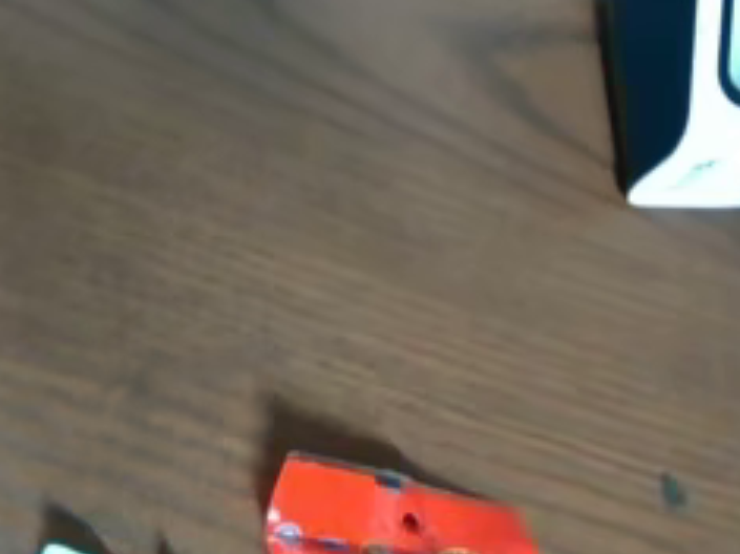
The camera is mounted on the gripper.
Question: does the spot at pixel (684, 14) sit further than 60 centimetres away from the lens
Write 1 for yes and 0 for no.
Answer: 0

